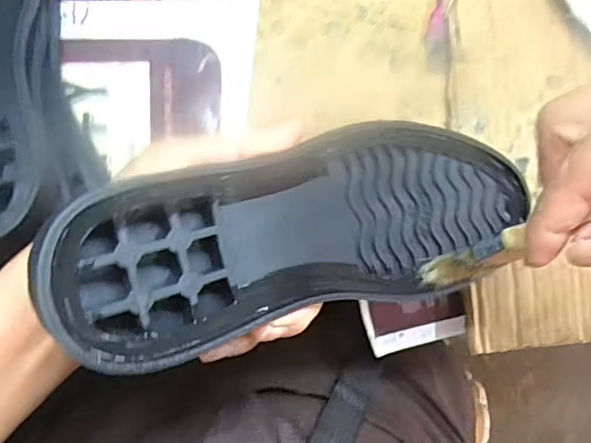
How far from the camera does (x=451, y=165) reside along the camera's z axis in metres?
0.29

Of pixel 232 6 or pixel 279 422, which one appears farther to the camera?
pixel 232 6

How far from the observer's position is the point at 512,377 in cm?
122.7

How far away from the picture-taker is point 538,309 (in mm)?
359

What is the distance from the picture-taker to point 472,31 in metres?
0.36

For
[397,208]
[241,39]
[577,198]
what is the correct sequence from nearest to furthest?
[577,198] < [397,208] < [241,39]

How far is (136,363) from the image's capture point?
19.1cm

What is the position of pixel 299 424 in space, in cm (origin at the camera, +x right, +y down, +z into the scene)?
(0.2, 11.4, 31.4)

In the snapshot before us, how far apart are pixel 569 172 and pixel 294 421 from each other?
0.21 m

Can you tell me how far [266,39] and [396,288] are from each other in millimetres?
177

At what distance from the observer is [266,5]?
0.35 metres

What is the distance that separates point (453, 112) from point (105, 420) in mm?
291

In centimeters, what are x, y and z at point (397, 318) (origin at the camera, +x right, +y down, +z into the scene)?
(6.7, 6.4, 36.6)

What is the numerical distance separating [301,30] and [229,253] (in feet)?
0.63

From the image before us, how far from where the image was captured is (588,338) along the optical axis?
1.177 feet

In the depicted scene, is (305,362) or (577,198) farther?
(305,362)

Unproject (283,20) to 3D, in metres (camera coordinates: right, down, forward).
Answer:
(-0.007, -0.126, 0.350)

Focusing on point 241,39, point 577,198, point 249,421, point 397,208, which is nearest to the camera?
point 577,198

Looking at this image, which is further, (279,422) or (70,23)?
(70,23)

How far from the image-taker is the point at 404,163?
278mm

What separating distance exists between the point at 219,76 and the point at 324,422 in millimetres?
218

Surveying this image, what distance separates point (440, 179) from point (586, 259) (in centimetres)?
10.1

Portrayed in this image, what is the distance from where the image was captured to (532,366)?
120.5cm
